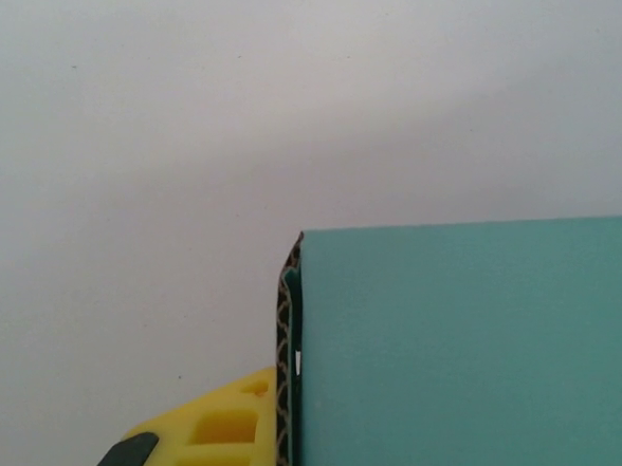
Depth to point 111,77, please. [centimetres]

17.5 centimetres

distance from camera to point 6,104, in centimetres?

16.5 centimetres

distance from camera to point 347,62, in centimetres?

19.2 centimetres

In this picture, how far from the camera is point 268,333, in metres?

0.142 metres

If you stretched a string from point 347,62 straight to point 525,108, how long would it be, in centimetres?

8.5 centimetres

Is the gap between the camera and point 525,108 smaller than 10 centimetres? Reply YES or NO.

NO

